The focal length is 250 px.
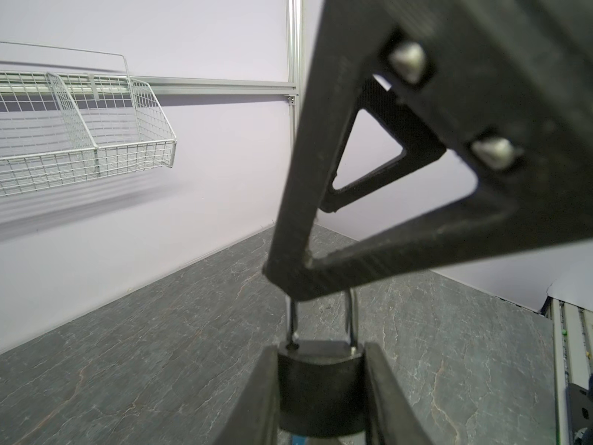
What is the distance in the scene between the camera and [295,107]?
79.7 cm

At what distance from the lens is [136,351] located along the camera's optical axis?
445mm

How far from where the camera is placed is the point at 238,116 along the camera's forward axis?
692 millimetres

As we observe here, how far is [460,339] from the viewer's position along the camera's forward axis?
1.398ft

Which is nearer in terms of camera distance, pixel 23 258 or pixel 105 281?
pixel 23 258

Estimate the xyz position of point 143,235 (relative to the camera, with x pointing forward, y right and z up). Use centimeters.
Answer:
(60.1, -34.6, -2.6)

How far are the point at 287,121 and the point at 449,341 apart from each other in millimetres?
710

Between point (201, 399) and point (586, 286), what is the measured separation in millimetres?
736

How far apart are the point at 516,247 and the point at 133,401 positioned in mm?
484

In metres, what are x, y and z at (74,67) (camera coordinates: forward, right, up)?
(0.432, -0.357, 0.235)

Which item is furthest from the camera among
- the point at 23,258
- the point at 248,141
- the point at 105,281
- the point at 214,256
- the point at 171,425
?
the point at 248,141

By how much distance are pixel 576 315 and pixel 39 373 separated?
955 millimetres

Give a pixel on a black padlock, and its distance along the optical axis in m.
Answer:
(320, 384), 0.080 m

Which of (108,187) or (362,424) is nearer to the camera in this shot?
(362,424)

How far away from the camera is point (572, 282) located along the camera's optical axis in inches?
18.56

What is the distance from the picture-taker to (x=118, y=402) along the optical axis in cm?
37.5

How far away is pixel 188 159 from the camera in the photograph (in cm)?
62.8

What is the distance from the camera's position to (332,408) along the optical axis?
0.08m
